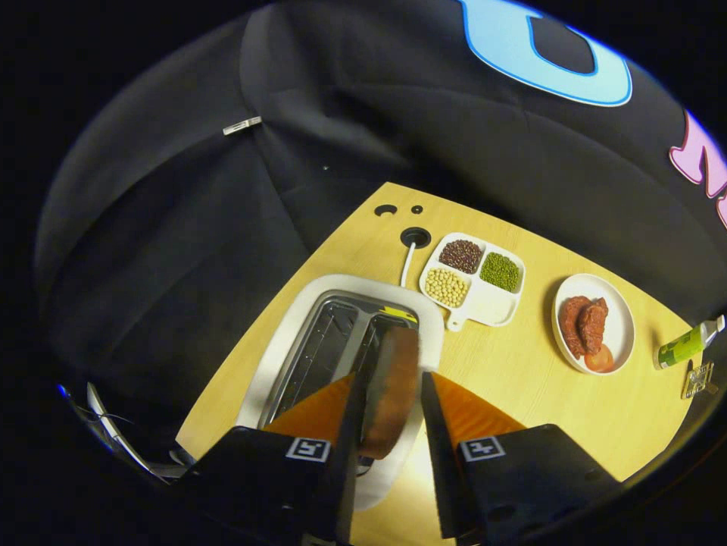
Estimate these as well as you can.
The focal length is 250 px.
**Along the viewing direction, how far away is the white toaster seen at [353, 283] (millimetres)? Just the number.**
203

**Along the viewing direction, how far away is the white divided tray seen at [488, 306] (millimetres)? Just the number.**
340

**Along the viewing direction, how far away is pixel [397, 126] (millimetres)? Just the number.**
457

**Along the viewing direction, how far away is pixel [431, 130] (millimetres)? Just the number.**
423

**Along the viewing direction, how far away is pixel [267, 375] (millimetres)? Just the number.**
153

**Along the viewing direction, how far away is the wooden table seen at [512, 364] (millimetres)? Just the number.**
292

